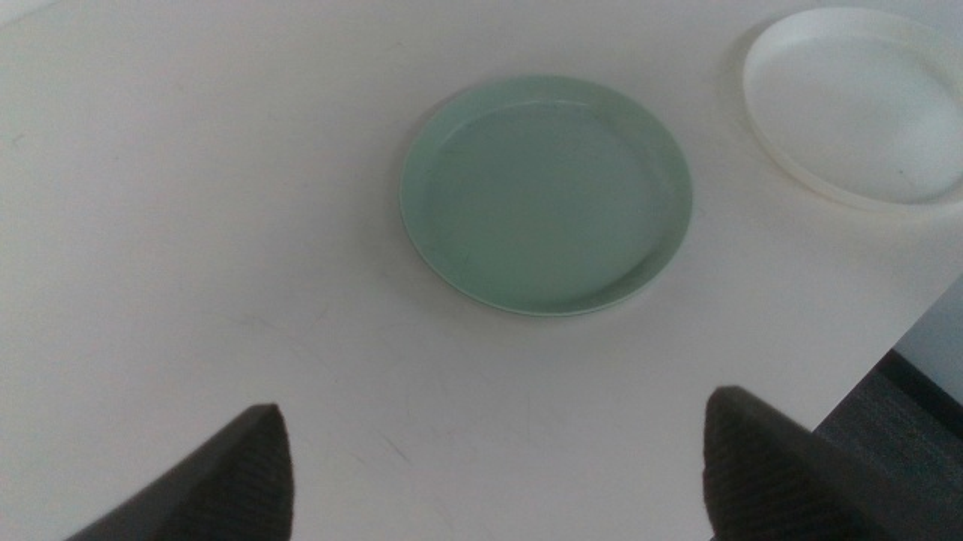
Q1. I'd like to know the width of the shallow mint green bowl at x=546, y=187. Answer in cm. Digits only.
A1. 19.2

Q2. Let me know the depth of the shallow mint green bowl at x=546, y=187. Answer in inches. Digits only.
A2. 18.2

